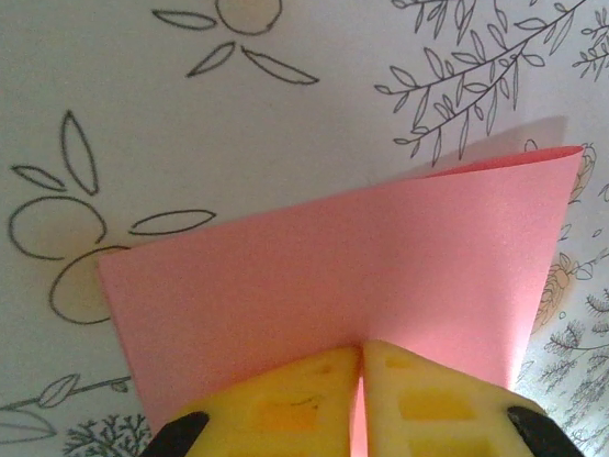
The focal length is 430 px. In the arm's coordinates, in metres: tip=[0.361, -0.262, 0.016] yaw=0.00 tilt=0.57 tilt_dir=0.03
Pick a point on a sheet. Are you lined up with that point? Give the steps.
Sheet: pixel (346, 260)
Spot straight below the gripper: (357, 362)
Error right in the picture ≈ -0.004 m
Error up in the picture ≈ 0.029 m
Picture right, in the arm's axes = (cos(yaw), sin(yaw)) = (cos(0.00), sin(0.00)) = (1.000, 0.000)
Picture up, in the arm's axes = (-sin(yaw), cos(yaw)) = (0.000, 1.000)
Move = error right × picture right + error up × picture up = -0.004 × (1.000, 0.000) + 0.029 × (0.000, 1.000) = (-0.004, 0.029) m
New position = tip + move = (0.361, -0.262) + (-0.004, 0.029) = (0.357, -0.233) m
Length of the move = √((-0.004)² + 0.029²) = 0.029 m
Lined up (within 0.02 m)? 0.029 ≥ 0.02, so no
